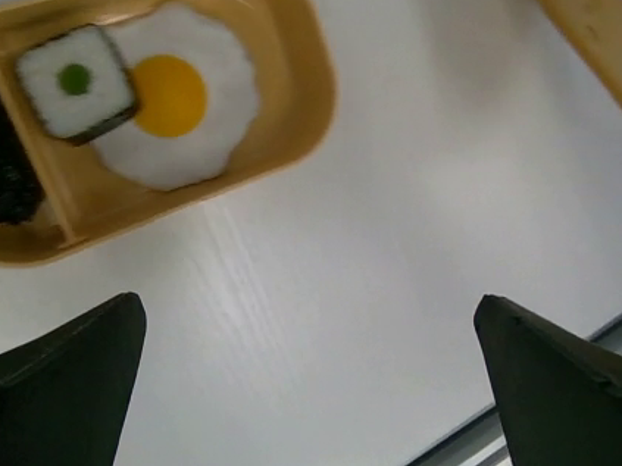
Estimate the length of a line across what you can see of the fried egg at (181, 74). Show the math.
Actual span ≈ 9.0 cm
Endpoints: (168, 189), (189, 8)
Apparent span = √((189 − 168)² + (189 − 8)²) = 182 px
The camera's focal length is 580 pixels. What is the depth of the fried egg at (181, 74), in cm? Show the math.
Depth = focal length × actual span / apparent span = 580 × 9.0 / 182 = 28.7 cm
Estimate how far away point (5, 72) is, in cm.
23.4
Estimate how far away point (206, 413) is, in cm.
31.9
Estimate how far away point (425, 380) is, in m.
0.376
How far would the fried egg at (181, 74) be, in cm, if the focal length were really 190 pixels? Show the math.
Depth = focal length × actual span / apparent span = 190 × 9.0 / 182 = 9.4 cm
